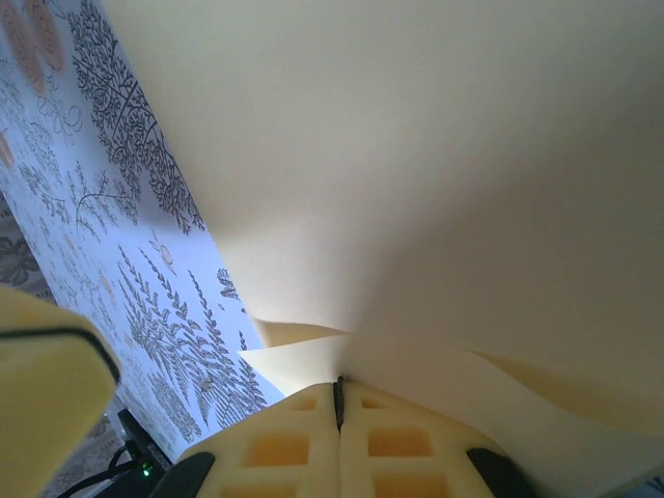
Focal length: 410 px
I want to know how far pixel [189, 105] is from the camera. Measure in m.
0.092m

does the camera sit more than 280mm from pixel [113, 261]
no

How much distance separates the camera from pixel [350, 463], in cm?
6.0cm

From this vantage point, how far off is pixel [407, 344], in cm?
7.3cm

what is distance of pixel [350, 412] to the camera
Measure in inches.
3.0in

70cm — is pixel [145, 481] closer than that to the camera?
yes

